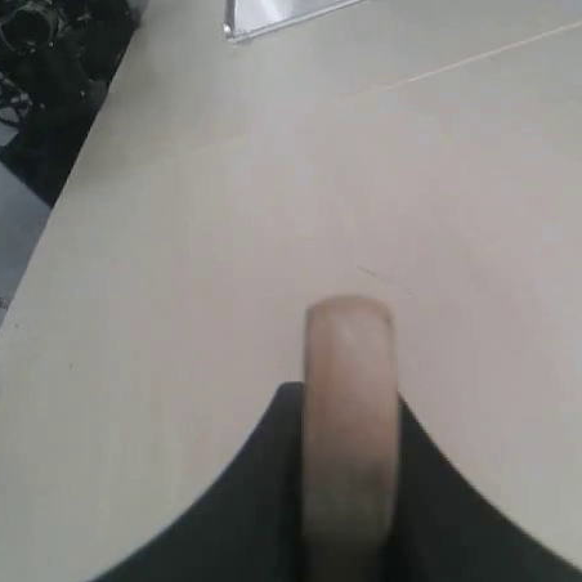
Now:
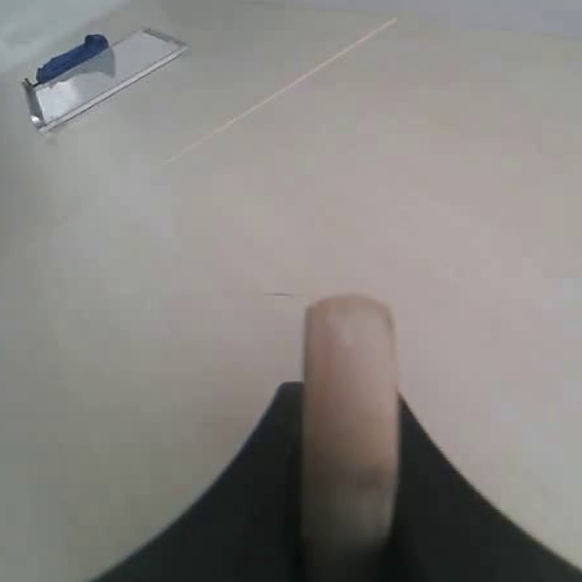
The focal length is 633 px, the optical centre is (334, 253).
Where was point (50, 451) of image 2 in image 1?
[160, 335]
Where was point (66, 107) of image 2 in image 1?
[256, 23]
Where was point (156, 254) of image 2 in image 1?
[288, 194]
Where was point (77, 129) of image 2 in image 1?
[260, 48]
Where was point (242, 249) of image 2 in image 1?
[359, 215]
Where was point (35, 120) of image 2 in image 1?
[226, 29]
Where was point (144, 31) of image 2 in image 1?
out of view
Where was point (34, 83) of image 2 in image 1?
out of view
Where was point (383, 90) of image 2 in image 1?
[543, 97]
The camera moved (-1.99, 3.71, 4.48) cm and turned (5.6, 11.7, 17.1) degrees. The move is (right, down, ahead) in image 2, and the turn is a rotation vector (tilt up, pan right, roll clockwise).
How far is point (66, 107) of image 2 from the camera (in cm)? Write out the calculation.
In image 1: (256, 23)
Lens distortion: small
With the camera's turn undone = (256, 23) rotated by (-5.6, -11.7, -17.1) degrees = (67, 132)
Disparity in y = 132 − 107 = 25 px
Pixels from centre = 132 − 253 = -121 px
Depth = (focal length × move down − pixels from centre × move ahead) ÷ disparity = (633 × 3.71 − (-121) × 4.48) ÷ 25 = (2348.43 − (-542.08)) ÷ 25 = 2890.51 ÷ 25 = 115.6 cm
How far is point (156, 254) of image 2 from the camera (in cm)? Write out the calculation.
In image 1: (288, 194)
Lens distortion: small
With the camera's turn undone = (288, 194) rotated by (-5.6, -11.7, -17.1) degrees = (150, 291)
Disparity in y = 291 − 254 = 37 px
Pixels from centre = 291 − 253 = 38 px
Depth = (focal length × move down − pixels from centre × move ahead) ÷ disparity = (633 × 3.71 − 38 × 4.48) ÷ 37 = (2348.43 − 170.24) ÷ 37 = 2178.19 ÷ 37 = 58.9 cm
